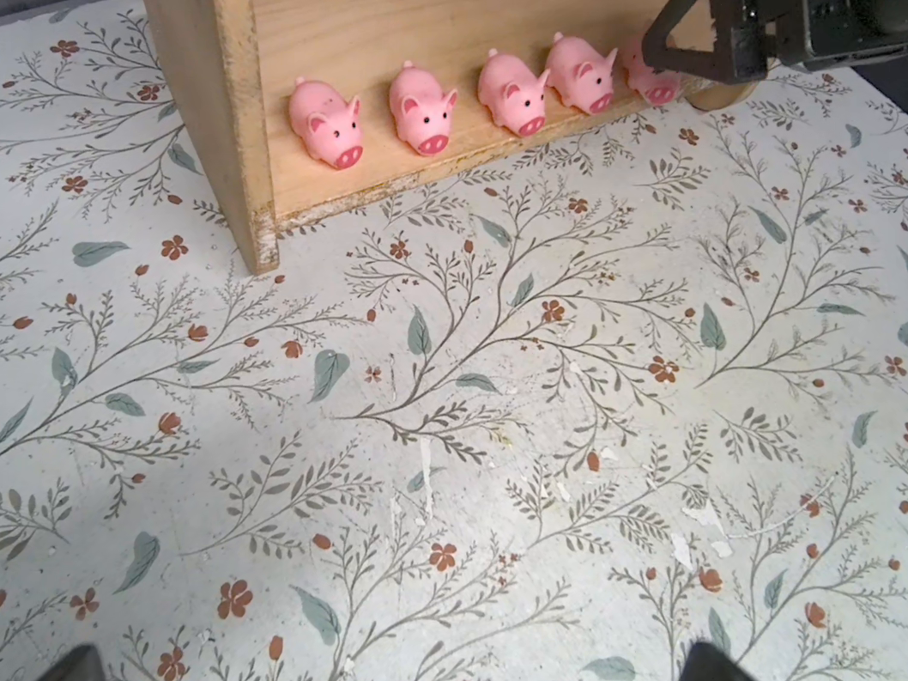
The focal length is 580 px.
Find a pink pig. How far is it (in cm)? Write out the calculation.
Location: (318, 112)
Edge pixels: (289, 107), (361, 139)
Apparent span = sqrt((361 - 289)^2 + (139 - 107)^2) = 79 px
Actual span ≈ 4.1 cm
Distance = focal length * actual span / apparent span = 580 * 4.1 / 79 = 30.1 cm
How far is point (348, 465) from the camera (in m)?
0.32
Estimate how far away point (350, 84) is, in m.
0.35
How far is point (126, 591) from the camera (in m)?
0.28
